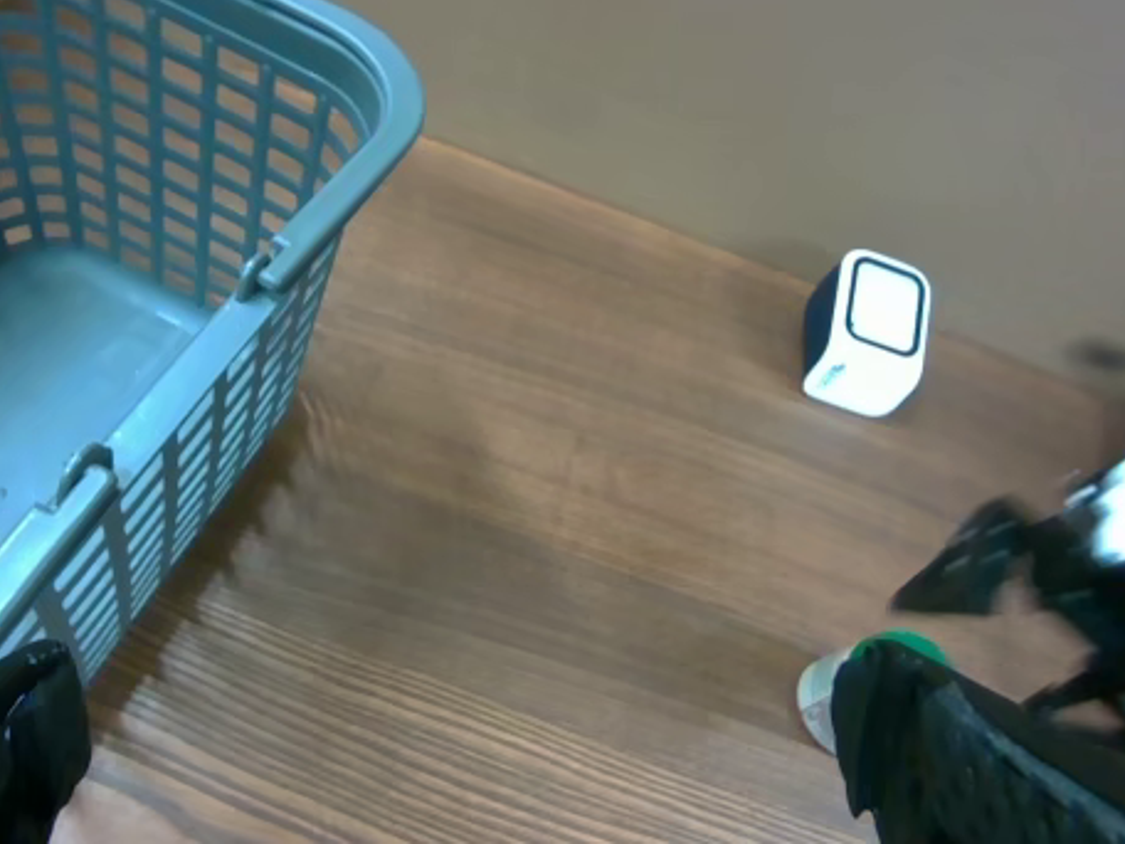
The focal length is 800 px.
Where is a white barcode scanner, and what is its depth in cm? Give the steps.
Location: (869, 309)
Edge pixels: (856, 412), (874, 252)
Span in the image = √((874 − 856)² + (412 − 252)²) = 161 px
Physical span ≈ 14.4 cm
Distance from the camera = focal length × physical span / span in the image = 800 × 14.4 / 161 = 71.6 cm
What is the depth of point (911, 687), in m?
0.086
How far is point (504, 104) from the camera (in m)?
0.753
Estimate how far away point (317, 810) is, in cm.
45.3
